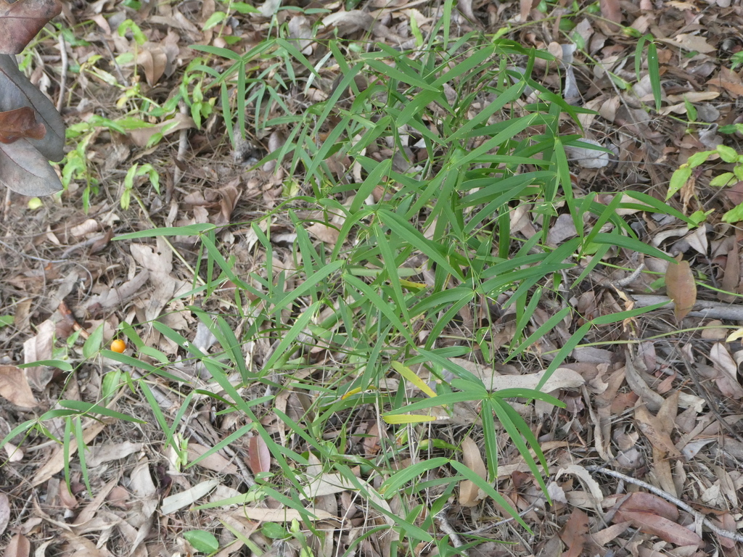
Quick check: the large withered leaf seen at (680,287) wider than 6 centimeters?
No
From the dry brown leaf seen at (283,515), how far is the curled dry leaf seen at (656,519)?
33.2 centimeters
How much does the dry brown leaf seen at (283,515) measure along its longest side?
9.4 centimeters
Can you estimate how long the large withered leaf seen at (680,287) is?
5.7 centimeters
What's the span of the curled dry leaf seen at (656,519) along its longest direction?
7.5 centimeters
